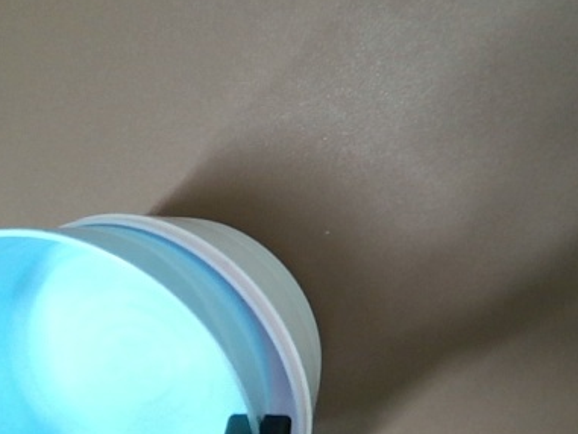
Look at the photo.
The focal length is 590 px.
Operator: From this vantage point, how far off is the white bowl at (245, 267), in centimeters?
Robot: roughly 18.1 centimeters
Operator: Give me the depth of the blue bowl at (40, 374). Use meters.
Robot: roughly 0.203 meters
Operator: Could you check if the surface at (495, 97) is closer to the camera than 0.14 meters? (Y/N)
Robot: N
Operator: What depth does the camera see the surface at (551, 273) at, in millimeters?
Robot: roughly 184 millimeters
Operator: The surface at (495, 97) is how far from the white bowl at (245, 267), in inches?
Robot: roughly 3.7 inches
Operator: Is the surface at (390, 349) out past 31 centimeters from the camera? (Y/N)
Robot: N
